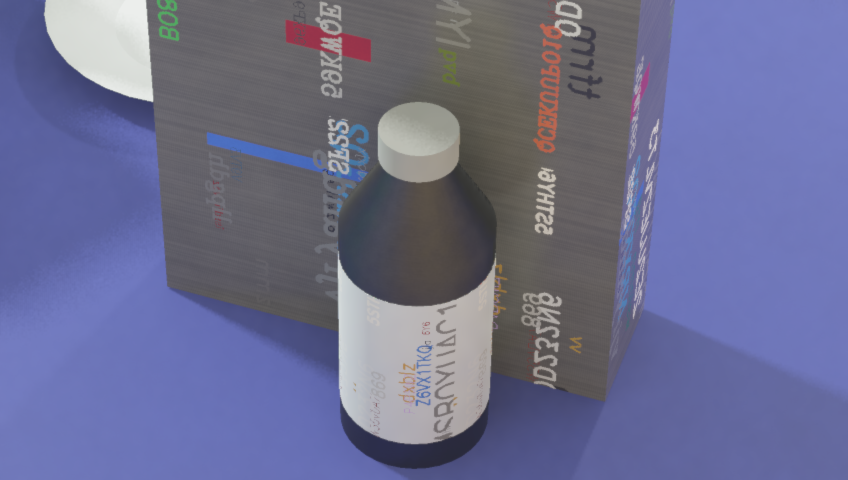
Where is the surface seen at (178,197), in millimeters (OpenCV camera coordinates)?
(-101, -18, 1088)

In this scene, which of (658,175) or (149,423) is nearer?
(149,423)

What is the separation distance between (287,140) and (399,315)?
94 millimetres

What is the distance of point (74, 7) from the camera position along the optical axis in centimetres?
124.5

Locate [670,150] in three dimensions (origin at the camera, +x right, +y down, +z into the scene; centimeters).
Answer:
(11.2, -4.1, 119.6)

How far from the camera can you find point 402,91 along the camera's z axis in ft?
3.301

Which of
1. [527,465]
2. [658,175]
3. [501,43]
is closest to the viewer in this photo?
[501,43]

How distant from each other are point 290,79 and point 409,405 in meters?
0.135

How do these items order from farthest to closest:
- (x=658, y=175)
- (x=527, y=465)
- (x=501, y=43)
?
(x=658, y=175) → (x=527, y=465) → (x=501, y=43)

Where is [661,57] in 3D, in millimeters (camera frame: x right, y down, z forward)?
(91, -70, 1009)

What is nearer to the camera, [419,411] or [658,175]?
[419,411]

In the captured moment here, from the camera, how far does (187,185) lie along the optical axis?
3.548 ft

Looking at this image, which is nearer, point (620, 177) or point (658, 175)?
point (620, 177)

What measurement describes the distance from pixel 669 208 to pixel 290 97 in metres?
0.217

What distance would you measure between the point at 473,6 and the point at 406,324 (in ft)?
0.408

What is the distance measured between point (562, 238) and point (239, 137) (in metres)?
0.136

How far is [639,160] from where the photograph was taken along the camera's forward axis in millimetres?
1019

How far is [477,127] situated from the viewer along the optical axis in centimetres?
100.5

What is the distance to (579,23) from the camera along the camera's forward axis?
3.131 ft

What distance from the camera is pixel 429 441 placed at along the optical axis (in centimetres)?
104.5

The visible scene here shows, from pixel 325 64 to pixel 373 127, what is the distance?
0.107 ft

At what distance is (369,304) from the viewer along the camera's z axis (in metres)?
1.000

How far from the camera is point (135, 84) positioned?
1204 millimetres
